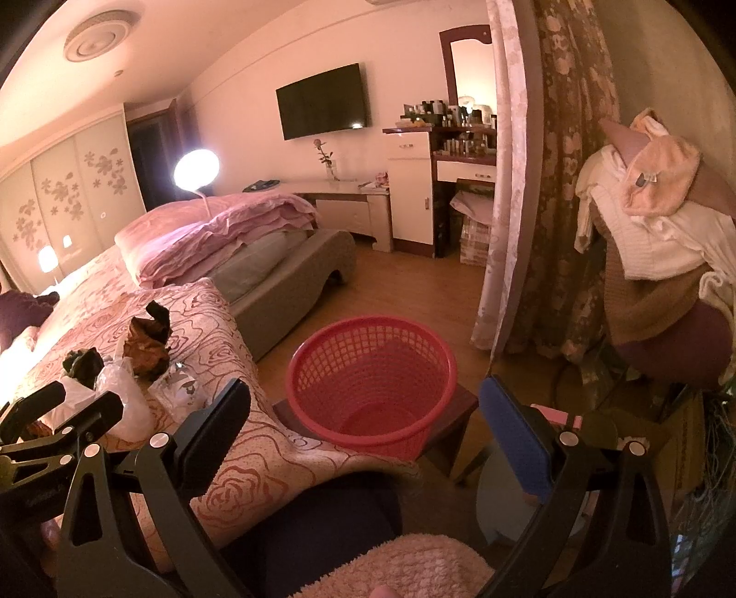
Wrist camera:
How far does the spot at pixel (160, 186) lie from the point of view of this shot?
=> About 291.5 centimeters from the camera.
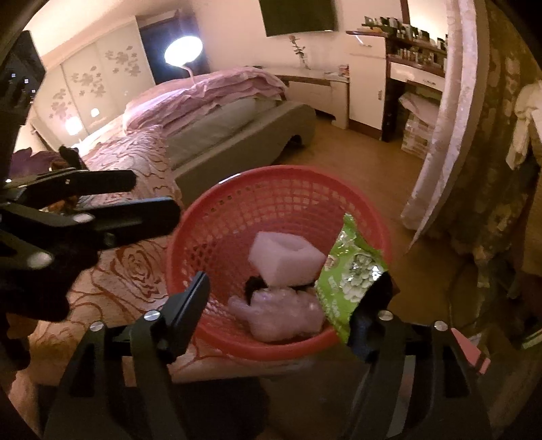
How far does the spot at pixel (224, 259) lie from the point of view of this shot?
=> About 26.6 centimeters from the camera.
